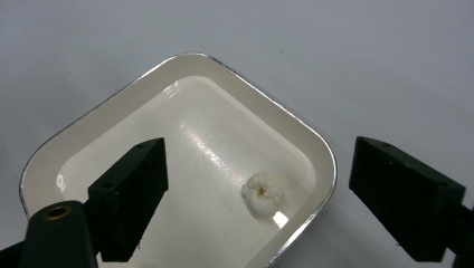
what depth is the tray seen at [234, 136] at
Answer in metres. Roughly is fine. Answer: 0.16 metres
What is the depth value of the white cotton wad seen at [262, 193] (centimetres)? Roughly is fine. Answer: 13 centimetres
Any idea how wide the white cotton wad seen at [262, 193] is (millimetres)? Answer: 19 millimetres
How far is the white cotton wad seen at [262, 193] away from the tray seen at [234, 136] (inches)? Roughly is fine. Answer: 2 inches
